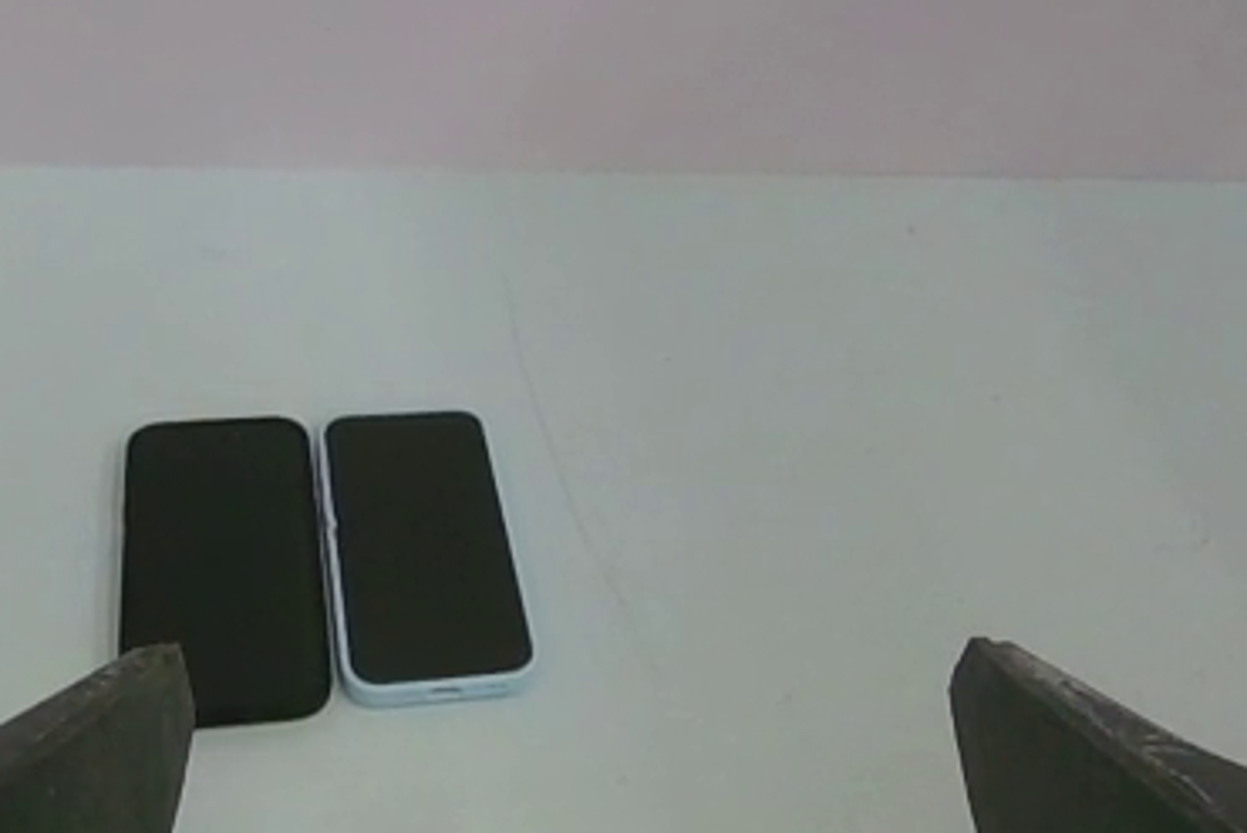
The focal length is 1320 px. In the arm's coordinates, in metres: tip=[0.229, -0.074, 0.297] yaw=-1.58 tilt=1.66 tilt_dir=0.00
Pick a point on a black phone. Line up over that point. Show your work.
Black phone: at (220, 537)
Going straight down, the gripper lands: below the picture
Error right in the picture ≈ -0.105 m
Error up in the picture ≈ 0.264 m
Picture right, in the arm's axes = (cos(yaw), sin(yaw)) = (cos(-1.58), sin(-1.58)) = (-0.009, -1.000)
Picture up, in the arm's axes = (-sin(yaw), cos(yaw)) = (1.000, -0.009)
Move = error right × picture right + error up × picture up = -0.105 × (-0.009, -1.000) + 0.264 × (1.000, -0.009) = (0.265, 0.103) m
Target = tip + move = (0.229, -0.074) + (0.265, 0.103) = (0.494, 0.029) m
Distance to move = √(0.265² + 0.103²) = 0.284 m
Lined up before the move (within 0.02 m)? 0.284 ≥ 0.02, so no
